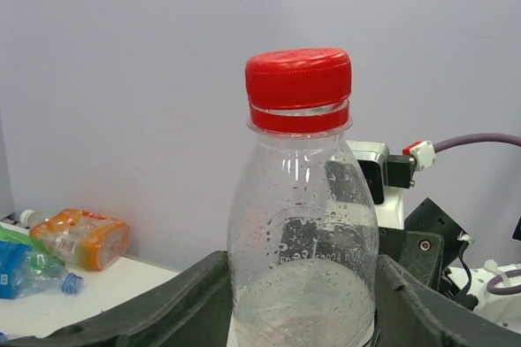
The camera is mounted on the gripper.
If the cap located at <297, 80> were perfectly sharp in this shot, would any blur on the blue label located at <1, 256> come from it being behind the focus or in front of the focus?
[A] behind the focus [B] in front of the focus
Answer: [A] behind the focus
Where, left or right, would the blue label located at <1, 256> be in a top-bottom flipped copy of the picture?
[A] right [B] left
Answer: [B] left
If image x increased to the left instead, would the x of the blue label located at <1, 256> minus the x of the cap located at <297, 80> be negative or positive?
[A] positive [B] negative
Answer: [A] positive
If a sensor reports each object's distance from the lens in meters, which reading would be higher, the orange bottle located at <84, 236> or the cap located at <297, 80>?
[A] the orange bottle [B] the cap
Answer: [A] the orange bottle
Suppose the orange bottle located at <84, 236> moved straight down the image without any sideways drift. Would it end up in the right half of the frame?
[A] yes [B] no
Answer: [B] no
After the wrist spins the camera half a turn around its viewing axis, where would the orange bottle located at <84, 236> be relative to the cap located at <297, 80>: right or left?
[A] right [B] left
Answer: [A] right
